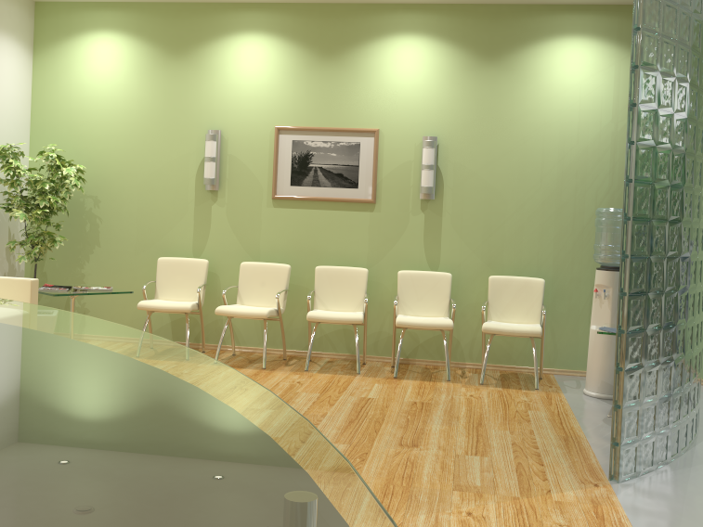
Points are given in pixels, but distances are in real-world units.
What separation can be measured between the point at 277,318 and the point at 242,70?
7.90ft

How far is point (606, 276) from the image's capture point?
258 inches

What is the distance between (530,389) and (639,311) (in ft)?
8.16

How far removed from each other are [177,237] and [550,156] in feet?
11.8

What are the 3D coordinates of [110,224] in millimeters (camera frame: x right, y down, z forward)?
(-2372, -390, 8096)

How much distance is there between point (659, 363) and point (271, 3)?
5.01 metres

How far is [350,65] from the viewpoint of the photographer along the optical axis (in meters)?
7.67

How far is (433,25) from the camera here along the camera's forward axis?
754 centimetres

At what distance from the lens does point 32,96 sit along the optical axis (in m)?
8.15

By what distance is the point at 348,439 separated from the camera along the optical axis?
501 cm

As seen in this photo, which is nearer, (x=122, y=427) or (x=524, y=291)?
(x=122, y=427)

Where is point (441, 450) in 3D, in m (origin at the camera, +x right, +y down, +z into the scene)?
(0.53, 1.09, 4.87)

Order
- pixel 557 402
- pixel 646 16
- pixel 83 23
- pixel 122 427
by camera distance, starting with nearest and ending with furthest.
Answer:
pixel 122 427
pixel 646 16
pixel 557 402
pixel 83 23

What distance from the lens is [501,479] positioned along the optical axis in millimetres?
4381

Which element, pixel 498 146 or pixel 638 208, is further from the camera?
pixel 498 146

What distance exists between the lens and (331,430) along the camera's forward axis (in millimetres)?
5211

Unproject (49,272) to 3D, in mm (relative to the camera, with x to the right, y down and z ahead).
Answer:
(-3015, 87, 8214)

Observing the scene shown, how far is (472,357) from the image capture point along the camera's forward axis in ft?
25.1

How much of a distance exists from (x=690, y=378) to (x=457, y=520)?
214 centimetres

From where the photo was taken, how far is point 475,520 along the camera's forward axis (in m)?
3.77

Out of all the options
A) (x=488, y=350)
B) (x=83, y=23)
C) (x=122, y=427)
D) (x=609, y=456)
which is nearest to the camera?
(x=122, y=427)

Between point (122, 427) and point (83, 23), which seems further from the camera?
point (83, 23)

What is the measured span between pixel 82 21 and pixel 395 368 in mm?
4582
